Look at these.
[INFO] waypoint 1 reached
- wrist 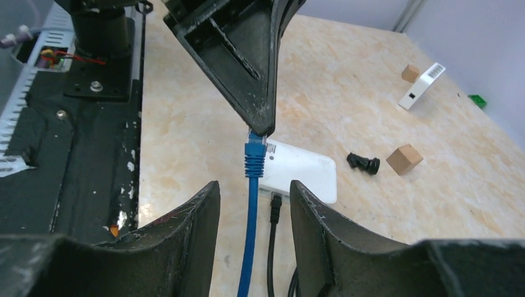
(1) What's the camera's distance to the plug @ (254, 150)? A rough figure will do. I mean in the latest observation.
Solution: 17cm
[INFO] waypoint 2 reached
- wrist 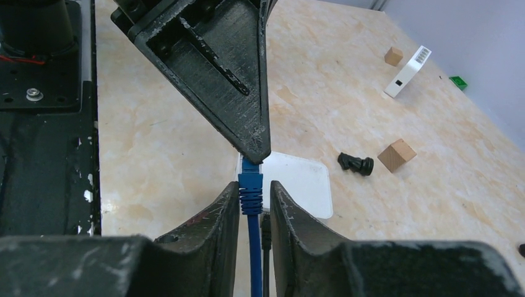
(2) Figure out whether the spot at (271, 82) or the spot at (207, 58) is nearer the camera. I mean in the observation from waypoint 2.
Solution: The spot at (207, 58)
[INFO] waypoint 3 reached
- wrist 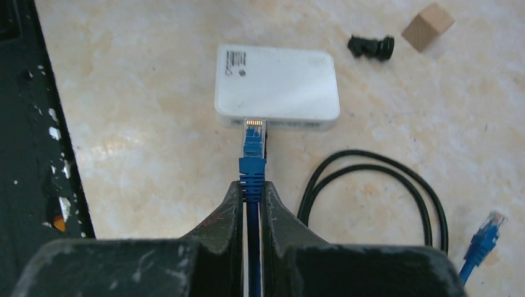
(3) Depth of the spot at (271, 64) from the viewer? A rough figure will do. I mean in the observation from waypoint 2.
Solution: 43cm
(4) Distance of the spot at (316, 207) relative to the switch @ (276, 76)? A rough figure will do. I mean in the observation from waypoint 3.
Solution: 11cm
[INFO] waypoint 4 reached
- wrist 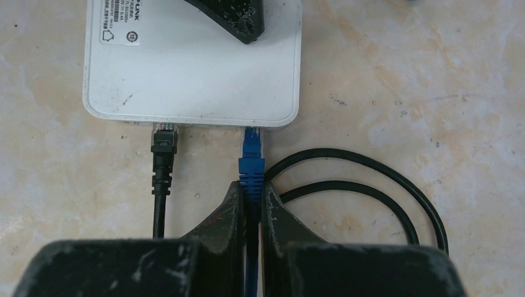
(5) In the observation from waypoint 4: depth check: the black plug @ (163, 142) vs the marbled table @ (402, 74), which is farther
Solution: The marbled table
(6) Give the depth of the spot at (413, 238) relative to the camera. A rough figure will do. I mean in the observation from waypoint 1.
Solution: 32cm
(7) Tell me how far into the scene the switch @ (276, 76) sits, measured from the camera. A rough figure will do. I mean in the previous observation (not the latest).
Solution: 23cm
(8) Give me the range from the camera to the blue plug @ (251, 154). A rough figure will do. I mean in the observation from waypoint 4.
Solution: 13cm
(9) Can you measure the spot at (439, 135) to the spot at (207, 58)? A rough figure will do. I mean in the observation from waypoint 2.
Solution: 47cm
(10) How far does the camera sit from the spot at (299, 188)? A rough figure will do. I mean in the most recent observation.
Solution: 15cm
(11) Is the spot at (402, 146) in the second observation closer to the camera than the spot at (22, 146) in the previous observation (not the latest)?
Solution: Nope
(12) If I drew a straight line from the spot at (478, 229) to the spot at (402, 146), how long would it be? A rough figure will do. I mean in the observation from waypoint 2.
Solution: 15cm
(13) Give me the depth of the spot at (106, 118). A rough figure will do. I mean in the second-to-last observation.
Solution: 22cm
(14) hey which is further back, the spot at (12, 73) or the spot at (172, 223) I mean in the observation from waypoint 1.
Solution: The spot at (12, 73)
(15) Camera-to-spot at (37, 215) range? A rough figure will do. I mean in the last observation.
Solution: 15cm
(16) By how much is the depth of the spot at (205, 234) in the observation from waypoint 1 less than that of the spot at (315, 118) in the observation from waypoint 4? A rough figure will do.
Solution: 5cm
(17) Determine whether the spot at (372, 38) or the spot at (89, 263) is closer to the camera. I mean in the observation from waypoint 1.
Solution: The spot at (89, 263)
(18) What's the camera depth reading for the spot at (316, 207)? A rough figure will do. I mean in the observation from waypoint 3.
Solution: 22cm
